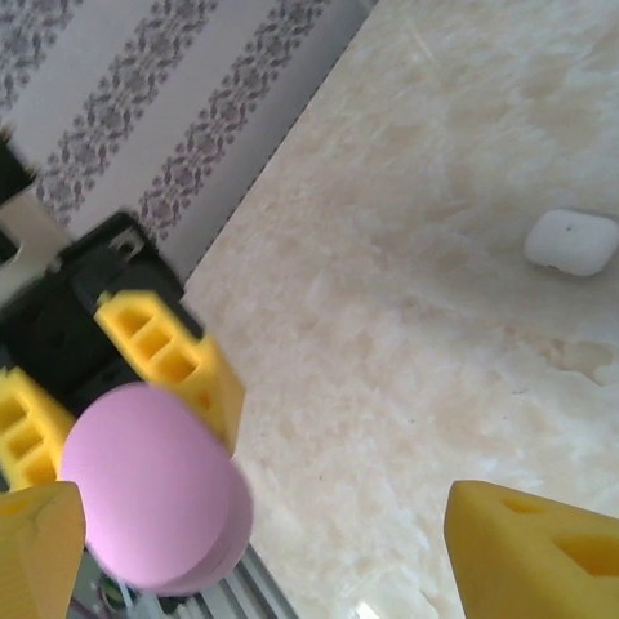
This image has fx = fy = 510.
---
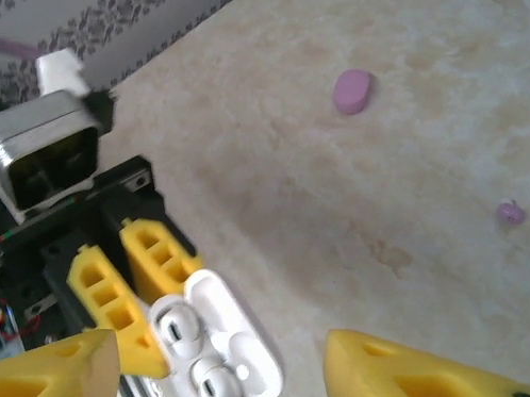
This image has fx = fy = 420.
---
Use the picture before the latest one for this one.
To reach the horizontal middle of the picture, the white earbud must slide left.
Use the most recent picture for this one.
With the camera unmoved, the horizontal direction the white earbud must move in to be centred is right.
